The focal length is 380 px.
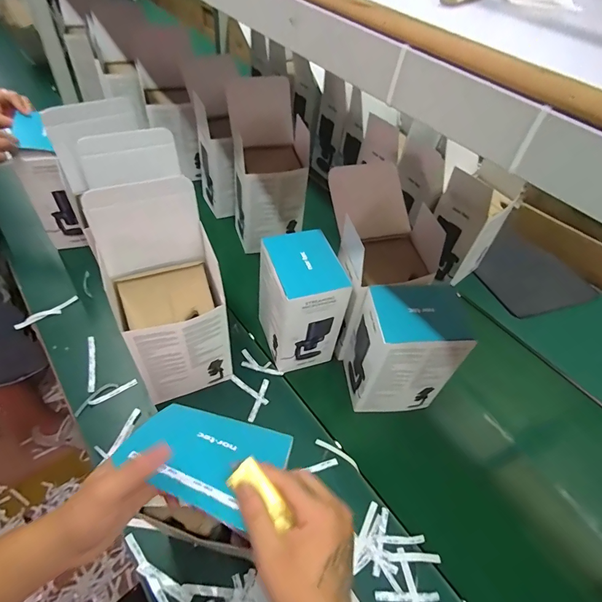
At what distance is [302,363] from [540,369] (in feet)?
3.411

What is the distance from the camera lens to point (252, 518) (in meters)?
0.302

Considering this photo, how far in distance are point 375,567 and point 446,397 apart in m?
1.204

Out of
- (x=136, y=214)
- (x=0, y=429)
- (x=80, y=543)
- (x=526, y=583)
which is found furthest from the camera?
(x=0, y=429)

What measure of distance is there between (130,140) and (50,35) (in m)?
1.349

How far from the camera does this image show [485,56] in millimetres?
224

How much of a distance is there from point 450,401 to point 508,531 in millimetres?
746

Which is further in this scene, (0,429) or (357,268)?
(0,429)

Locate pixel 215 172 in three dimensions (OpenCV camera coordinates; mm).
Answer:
(-219, -330, 985)

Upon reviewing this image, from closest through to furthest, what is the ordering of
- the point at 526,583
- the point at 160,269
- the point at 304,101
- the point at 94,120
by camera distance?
the point at 160,269 < the point at 94,120 < the point at 526,583 < the point at 304,101

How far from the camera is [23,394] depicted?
1456 mm

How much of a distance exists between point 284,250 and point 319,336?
6.90 inches

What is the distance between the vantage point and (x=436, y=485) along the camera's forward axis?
1.075 m

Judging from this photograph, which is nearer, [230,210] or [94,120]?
[94,120]

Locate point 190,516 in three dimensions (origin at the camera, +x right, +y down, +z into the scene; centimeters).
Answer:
(-11.6, 22.5, 39.9)

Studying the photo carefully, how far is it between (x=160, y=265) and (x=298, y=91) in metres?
0.900

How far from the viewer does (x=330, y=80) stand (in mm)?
1059

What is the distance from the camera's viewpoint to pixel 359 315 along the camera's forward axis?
2.213 feet

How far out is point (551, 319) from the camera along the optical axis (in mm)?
1185

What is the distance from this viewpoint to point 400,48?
26.5 cm

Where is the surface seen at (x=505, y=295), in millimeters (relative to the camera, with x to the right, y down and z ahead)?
(538, -14, 1004)

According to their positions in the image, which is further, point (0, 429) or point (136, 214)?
point (0, 429)

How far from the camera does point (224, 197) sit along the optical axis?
104.0 centimetres
